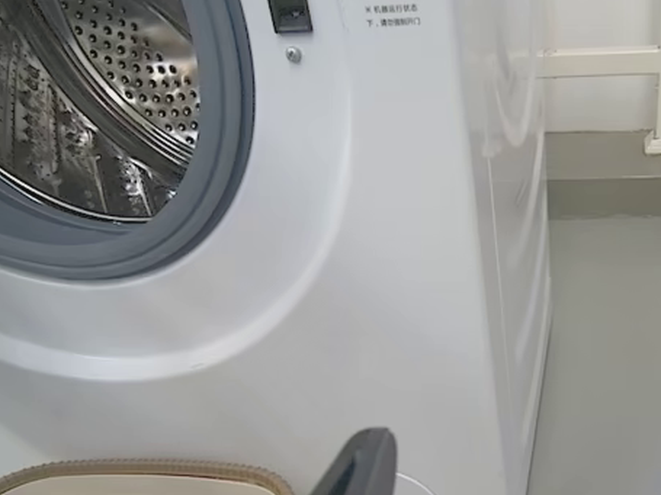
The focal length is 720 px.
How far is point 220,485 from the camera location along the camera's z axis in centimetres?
56.9

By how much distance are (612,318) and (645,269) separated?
0.14m

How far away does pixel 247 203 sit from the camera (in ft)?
1.56

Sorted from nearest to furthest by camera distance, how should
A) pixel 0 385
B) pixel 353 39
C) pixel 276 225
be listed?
pixel 353 39
pixel 276 225
pixel 0 385

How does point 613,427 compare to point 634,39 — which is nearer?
point 613,427

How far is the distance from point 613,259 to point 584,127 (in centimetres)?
30.9

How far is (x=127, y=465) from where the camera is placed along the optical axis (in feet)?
1.98

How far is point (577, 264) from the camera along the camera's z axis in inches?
39.20

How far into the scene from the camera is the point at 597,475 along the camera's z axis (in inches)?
24.75

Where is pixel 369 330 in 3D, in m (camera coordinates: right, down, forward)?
(0.024, 0.053, 0.470)

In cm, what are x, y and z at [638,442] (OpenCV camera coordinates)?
(29.7, 19.1, 65.5)

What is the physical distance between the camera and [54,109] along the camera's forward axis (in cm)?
66.4

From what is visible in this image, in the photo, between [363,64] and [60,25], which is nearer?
[363,64]

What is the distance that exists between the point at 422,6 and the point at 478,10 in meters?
0.06

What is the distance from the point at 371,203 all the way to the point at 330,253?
0.04m

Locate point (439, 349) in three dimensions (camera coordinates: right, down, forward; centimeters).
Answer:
(6.8, 6.5, 46.1)

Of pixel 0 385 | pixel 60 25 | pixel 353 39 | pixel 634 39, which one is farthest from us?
pixel 634 39

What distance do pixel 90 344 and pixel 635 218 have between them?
839 millimetres

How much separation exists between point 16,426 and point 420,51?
45.3 centimetres

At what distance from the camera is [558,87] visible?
1188 millimetres

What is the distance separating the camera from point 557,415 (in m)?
0.71

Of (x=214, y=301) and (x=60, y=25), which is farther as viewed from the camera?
(x=60, y=25)

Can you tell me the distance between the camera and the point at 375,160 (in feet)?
1.35
